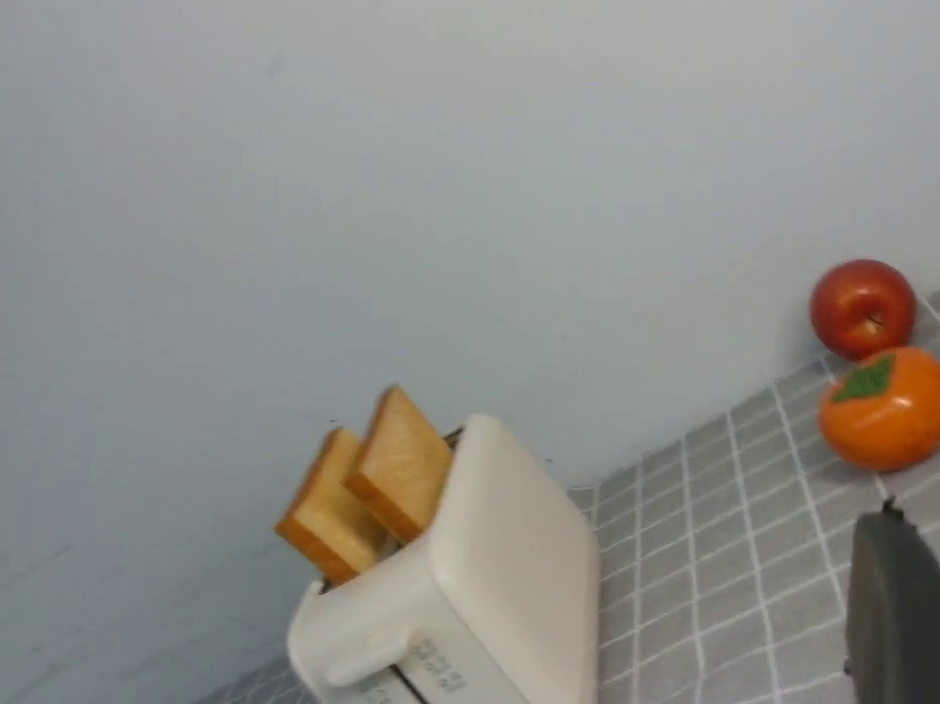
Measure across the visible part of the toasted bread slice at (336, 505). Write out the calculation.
Actual span: about 6.2 cm
Edge pixels: (300, 485), (386, 534)
Span in pixels = sqrt((386 - 300)^2 + (534 - 485)^2) = 99 px
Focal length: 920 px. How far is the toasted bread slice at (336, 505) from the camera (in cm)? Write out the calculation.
Distance from the camera = focal length * actual span / span in pixels = 920 * 6.2 / 99 = 57.6 cm
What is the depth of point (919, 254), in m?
0.773
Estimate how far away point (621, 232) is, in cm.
78.3
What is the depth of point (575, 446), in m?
0.876
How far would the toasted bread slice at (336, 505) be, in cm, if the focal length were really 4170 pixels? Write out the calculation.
Distance from the camera = focal length * actual span / span in pixels = 4170 * 6.2 / 99 = 261.2 cm
